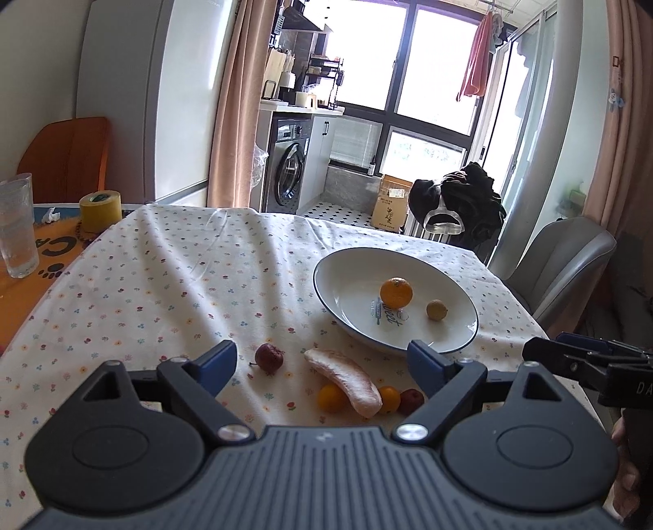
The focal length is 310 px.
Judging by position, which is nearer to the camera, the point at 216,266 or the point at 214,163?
the point at 216,266

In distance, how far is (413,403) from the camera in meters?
0.245

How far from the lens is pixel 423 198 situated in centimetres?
125.9

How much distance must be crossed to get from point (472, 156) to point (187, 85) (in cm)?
243.4

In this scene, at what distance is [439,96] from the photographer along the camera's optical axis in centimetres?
228.5

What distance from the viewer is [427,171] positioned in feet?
8.893

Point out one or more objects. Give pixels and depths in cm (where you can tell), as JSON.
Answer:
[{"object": "plate", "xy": [339, 301]}, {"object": "orange", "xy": [396, 291], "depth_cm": 37.1}, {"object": "longan", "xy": [437, 310], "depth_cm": 36.5}, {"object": "date", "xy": [411, 401], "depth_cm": 24.5}, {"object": "desk", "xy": [163, 277], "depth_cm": 33.7}, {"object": "pomelo slice", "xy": [347, 381], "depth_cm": 23.5}]

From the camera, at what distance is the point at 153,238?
0.401 meters

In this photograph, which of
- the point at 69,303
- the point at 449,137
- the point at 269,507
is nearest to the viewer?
the point at 269,507

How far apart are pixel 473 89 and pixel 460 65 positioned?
2.405 feet

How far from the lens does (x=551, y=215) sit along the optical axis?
1.098 metres

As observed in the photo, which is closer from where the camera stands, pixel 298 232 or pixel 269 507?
pixel 269 507

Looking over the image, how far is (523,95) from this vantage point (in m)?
1.471

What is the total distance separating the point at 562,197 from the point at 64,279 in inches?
65.59

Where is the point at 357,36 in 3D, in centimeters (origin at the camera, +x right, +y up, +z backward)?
(33.6, 226.9, -226.0)

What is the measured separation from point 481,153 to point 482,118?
0.322 metres

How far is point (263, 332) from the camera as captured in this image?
1.014 ft

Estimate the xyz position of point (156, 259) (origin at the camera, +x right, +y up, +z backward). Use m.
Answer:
(-0.223, 0.017, -0.365)
